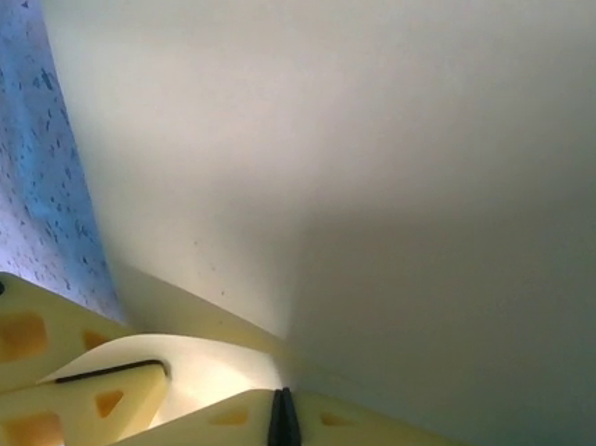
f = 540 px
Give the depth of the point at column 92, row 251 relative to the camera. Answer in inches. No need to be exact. 5
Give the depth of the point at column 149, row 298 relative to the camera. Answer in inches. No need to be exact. 5
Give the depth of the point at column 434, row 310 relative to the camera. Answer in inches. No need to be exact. 3
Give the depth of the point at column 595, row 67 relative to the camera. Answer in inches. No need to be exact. 2
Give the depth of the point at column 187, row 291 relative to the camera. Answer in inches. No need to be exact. 4
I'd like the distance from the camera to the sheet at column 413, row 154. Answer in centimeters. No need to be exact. 6
